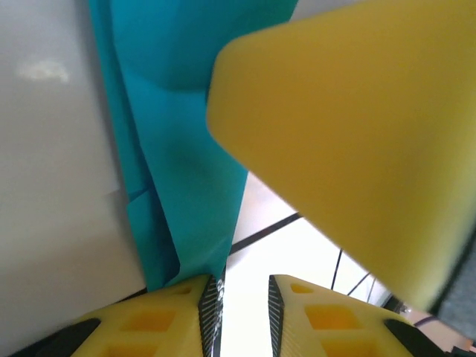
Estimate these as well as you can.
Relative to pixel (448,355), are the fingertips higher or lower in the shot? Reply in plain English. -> The fingertips are higher in the shot.
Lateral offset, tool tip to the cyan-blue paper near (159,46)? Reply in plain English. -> Relative to the jaws, the side-to-side position of the cyan-blue paper near (159,46) is 0.6 inches to the left.
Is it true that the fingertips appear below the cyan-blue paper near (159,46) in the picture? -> Yes.
